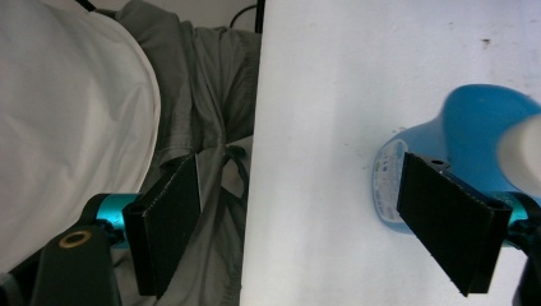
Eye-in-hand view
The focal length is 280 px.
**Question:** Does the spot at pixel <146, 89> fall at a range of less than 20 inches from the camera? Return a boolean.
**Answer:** true

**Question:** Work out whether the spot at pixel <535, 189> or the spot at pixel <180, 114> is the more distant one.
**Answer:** spot at pixel <180, 114>

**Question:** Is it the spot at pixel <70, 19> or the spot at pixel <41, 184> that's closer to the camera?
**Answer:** spot at pixel <41, 184>

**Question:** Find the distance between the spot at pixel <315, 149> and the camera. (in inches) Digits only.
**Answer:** 12.0

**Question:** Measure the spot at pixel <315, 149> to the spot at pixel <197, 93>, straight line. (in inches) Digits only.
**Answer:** 6.9

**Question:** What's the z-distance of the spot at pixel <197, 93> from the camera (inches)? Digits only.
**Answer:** 14.5

